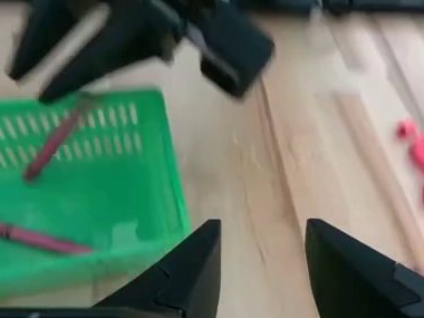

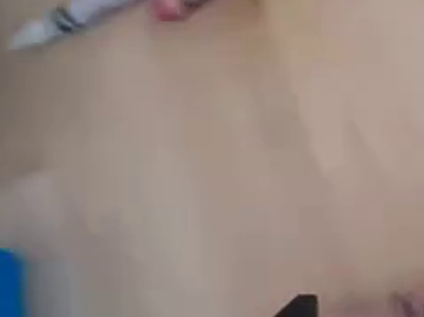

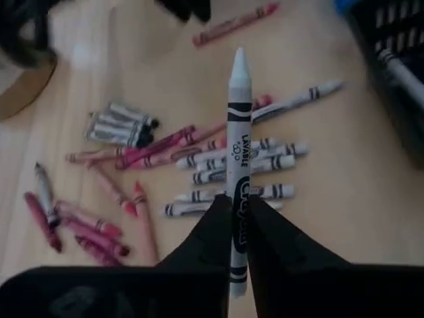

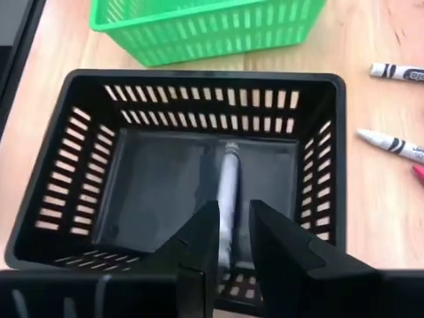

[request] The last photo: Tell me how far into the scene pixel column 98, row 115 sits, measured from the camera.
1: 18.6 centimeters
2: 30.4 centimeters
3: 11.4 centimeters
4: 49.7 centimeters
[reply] 1
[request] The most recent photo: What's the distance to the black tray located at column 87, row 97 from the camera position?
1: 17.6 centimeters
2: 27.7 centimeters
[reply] 1
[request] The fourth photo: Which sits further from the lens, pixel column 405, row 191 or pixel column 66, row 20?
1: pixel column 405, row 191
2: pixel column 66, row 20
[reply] 2
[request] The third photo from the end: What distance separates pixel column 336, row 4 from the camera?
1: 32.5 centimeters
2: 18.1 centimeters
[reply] 2
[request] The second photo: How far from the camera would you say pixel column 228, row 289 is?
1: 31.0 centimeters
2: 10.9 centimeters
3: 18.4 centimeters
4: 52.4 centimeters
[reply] 3
